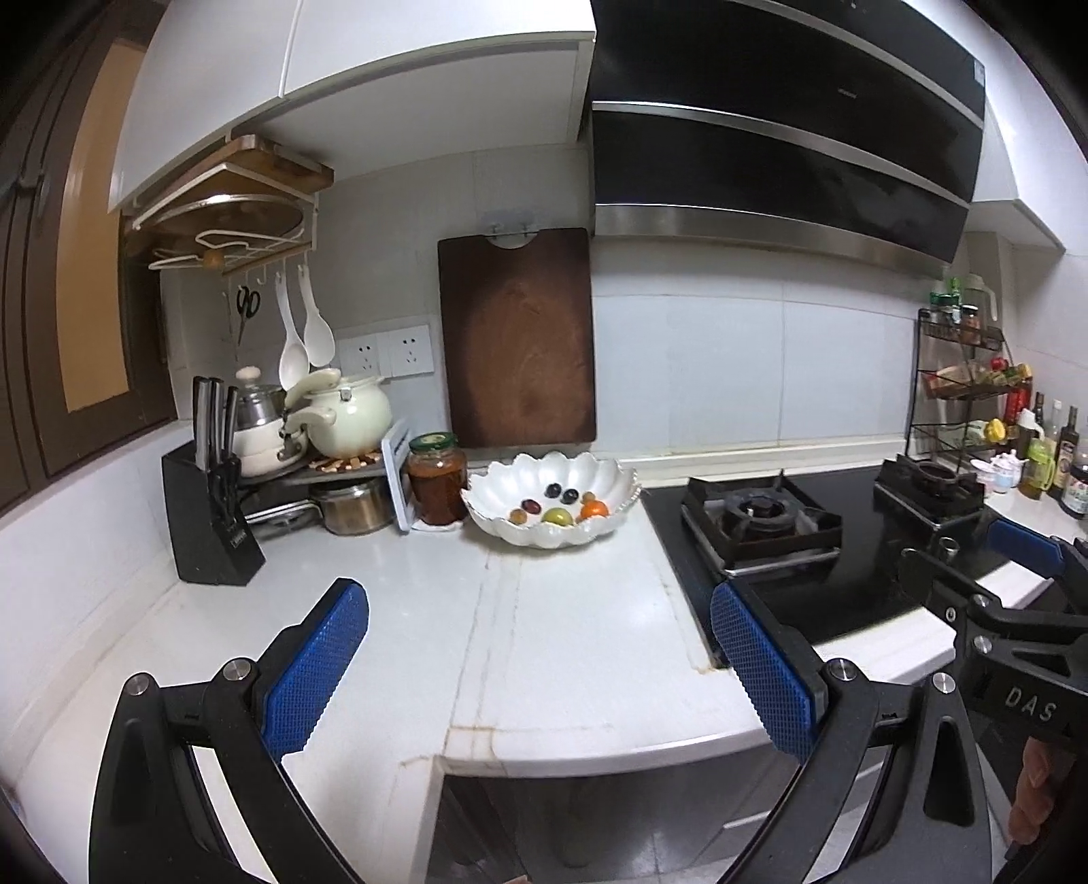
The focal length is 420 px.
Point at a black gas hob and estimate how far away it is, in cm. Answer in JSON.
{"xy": [848, 593], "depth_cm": 40.5}
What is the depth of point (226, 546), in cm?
50.6
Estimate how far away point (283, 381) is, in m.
0.640
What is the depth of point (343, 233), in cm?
66.0
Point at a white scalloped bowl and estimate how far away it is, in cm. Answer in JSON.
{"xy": [496, 492], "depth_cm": 73.2}
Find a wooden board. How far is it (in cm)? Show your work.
Position in the image: (515, 308)
Edge pixels: (443, 341), (592, 334)
Span in the image = sqrt((592 - 443)**2 + (341 - 334)**2) = 149 px
Real span ~ 26.4 cm
Distance from the camera = focal length * real span / span in the image = 420 * 26.4 / 149 = 74.4 cm
